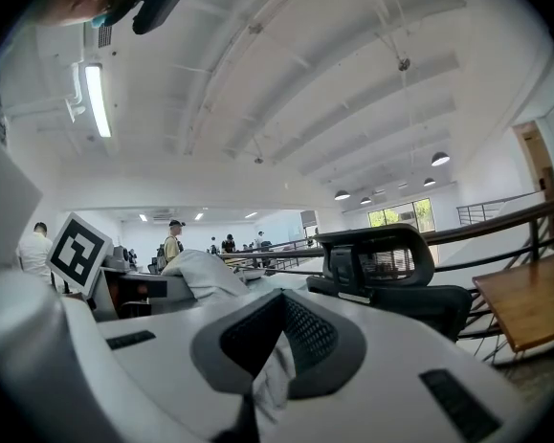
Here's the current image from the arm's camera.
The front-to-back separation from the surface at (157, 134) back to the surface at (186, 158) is 1.05 metres.
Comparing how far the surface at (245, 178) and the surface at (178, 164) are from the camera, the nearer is the surface at (178, 164).
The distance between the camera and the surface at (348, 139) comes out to 3.63 metres.
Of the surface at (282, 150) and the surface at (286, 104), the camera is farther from the surface at (282, 150).
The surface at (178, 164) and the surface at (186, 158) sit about 0.26 metres from each other.
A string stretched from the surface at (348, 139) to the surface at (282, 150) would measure 2.00 metres.
